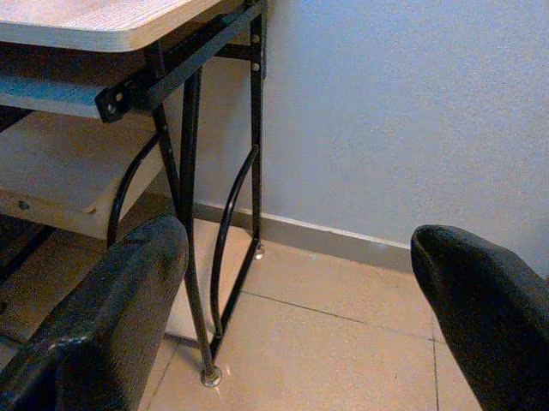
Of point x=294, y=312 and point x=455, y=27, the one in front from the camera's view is point x=455, y=27.
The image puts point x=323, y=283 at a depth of 916 mm.
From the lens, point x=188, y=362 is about 802 mm away.
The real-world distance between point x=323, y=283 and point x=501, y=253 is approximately 870 mm.
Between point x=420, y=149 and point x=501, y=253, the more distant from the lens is point x=420, y=149.
